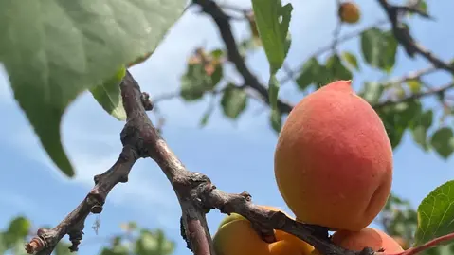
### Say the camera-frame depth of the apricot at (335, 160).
approximately 292 millimetres

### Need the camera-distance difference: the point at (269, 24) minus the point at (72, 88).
approximately 109 millimetres

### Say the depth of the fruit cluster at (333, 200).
approximately 293 millimetres

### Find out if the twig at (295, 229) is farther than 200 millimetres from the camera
yes

